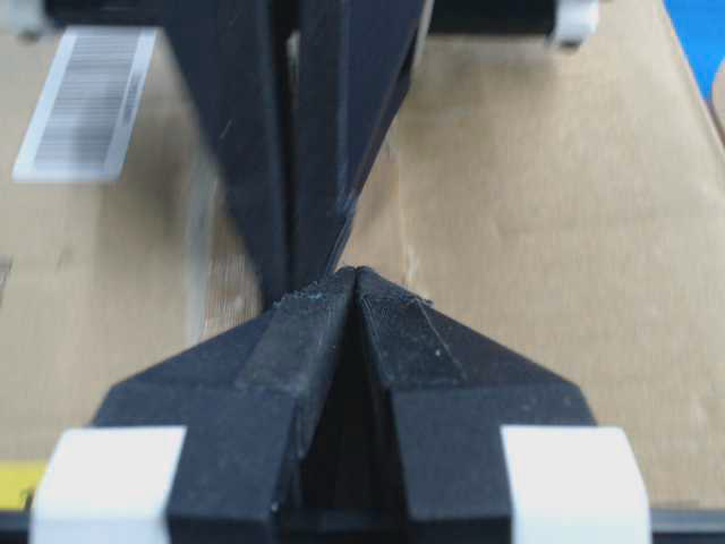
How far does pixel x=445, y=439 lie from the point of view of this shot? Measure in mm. 66 millimetres
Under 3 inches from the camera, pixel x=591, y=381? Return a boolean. False
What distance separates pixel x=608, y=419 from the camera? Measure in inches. 6.1 inches
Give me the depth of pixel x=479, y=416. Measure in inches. 2.7 inches
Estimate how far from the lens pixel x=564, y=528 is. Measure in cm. 5.9 centimetres
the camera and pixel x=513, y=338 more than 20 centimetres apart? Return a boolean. False
